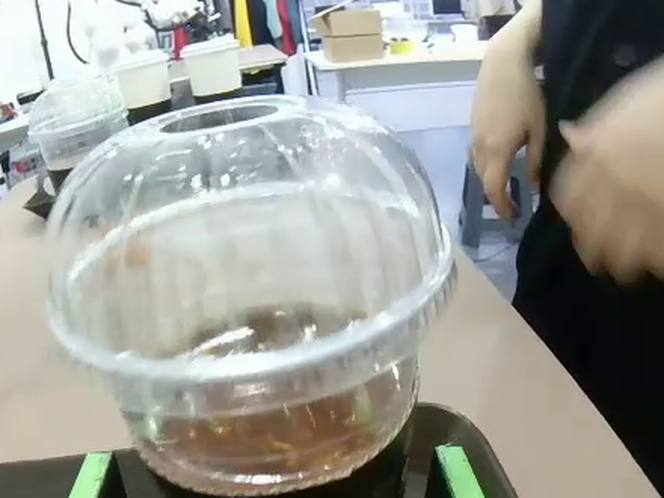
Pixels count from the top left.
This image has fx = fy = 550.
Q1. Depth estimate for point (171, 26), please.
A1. 237 cm.

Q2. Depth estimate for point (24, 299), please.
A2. 46 cm.

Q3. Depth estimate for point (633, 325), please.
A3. 36 cm.

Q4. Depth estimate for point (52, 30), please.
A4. 233 cm.

